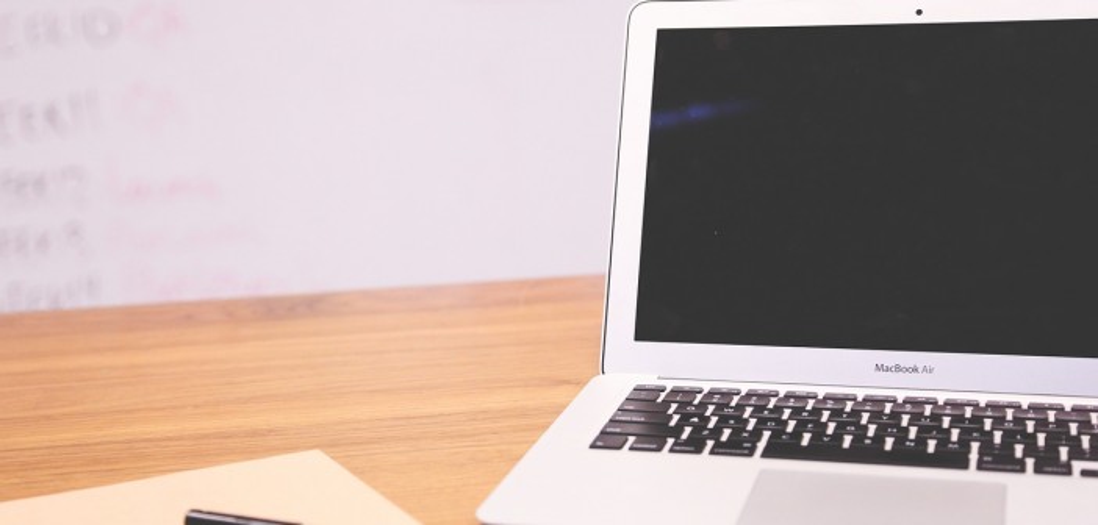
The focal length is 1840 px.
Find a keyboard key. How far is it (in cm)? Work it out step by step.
Pixel: (867, 457)
Edges: (764, 450), (967, 461)
Apparent size = sqrt((967 - 764)^2 + (461 - 450)^2) = 203 px
Physical size: about 9.1 cm
Distance from the camera = focal length * physical size / apparent size = 1840 * 9.1 / 203 = 82.5 cm
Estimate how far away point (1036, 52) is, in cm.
95.1
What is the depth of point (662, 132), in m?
0.999
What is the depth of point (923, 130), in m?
0.961
